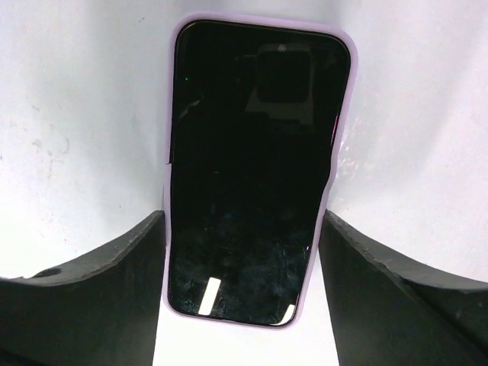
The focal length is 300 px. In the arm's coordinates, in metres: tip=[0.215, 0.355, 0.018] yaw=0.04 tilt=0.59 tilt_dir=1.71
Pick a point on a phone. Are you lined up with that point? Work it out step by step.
Phone: pixel (252, 168)
Spot straight below the gripper: (242, 213)
Gap right in the image: about 0.005 m
Gap up in the image: about 0.023 m
Image right, in the arm's axes = (cos(yaw), sin(yaw)) = (cos(0.04), sin(0.04)) = (0.999, 0.040)
Image up, in the arm's axes = (-sin(yaw), cos(yaw)) = (-0.040, 0.999)
Move = gap right * image right + gap up * image up = 0.005 * (0.999, 0.040) + 0.023 * (-0.040, 0.999) = (0.004, 0.023) m
Target = tip + move = (0.215, 0.355) + (0.004, 0.023) = (0.219, 0.378) m
Length of the move = sqrt(0.004^2 + 0.023^2) = 0.023 m
Lined up (within 0.02 m)? 0.023 >= 0.02, so no
